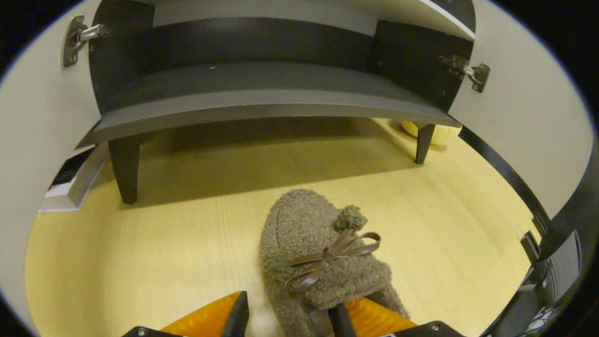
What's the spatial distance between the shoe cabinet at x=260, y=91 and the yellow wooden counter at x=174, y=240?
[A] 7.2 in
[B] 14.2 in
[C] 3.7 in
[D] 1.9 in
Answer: A
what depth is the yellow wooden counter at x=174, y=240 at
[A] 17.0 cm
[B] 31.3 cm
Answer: A
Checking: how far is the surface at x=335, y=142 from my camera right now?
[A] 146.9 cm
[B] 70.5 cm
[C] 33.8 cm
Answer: C
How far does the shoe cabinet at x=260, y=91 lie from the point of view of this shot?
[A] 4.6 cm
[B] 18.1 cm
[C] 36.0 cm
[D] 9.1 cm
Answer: B
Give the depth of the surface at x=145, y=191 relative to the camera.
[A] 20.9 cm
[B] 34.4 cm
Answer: A
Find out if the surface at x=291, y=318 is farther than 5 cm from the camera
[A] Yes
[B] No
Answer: A
